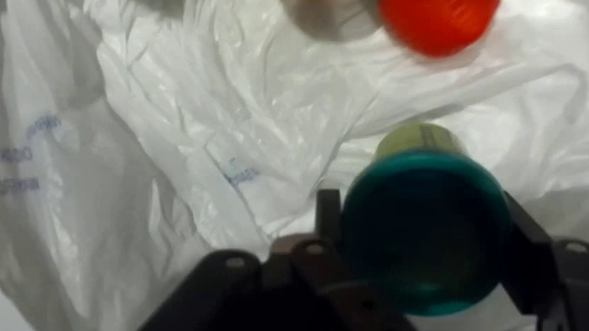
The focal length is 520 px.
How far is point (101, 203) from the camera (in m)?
0.210
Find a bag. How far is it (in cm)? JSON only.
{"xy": [128, 124], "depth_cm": 24.0}
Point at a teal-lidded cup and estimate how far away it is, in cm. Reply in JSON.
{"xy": [425, 220], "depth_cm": 14.6}
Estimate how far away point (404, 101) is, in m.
0.227
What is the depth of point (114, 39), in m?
0.240
